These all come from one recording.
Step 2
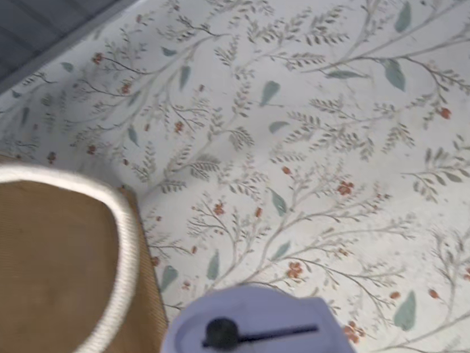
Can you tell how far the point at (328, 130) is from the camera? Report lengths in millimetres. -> It's 392 mm away.
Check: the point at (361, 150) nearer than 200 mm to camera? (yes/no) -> No
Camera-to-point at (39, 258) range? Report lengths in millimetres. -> Looks like 301 mm.
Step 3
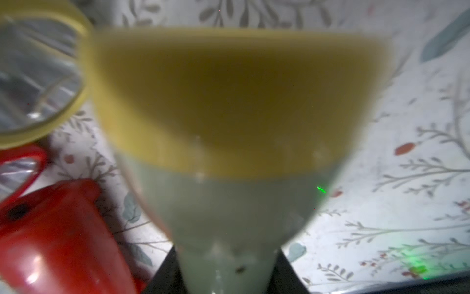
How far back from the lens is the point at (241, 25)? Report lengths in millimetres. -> The point at (241, 25) sits about 61 mm away.
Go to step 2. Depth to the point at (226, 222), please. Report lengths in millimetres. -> The camera is 418 mm from the point at (226, 222).
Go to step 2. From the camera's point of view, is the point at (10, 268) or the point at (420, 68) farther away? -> My answer is the point at (420, 68).
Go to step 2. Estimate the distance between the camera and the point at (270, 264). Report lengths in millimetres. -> Approximately 384 mm.
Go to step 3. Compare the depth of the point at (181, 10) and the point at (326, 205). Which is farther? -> Looks like the point at (326, 205).
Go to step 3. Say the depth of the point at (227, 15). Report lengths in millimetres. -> Around 60 mm.
